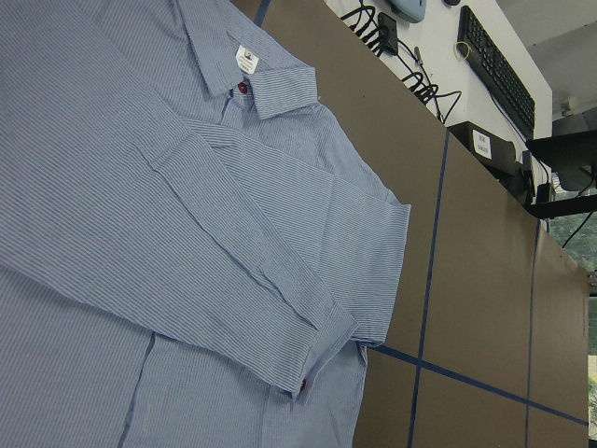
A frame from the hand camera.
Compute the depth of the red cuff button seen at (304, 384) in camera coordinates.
approx. 46.2 cm
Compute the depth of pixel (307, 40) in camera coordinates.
approx. 53.9 cm
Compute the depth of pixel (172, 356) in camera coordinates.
approx. 37.2 cm
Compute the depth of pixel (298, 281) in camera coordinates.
approx. 47.7 cm
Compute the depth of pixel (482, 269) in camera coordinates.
approx. 79.6 cm
